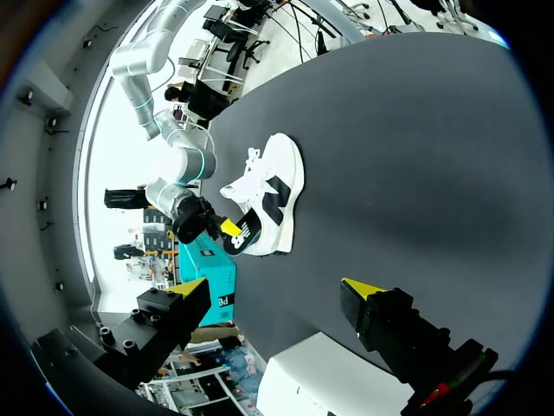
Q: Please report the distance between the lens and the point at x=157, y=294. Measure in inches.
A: That's 2.5 inches.
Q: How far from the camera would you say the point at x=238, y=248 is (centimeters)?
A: Depth: 38.8 centimeters.
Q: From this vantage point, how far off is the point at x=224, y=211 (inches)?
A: The depth is 29.6 inches.
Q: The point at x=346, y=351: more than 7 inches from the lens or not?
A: yes
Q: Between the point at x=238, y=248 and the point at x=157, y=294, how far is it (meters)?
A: approx 0.328 meters
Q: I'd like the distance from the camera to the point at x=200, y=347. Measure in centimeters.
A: The camera is 223.6 centimeters from the point at x=200, y=347.
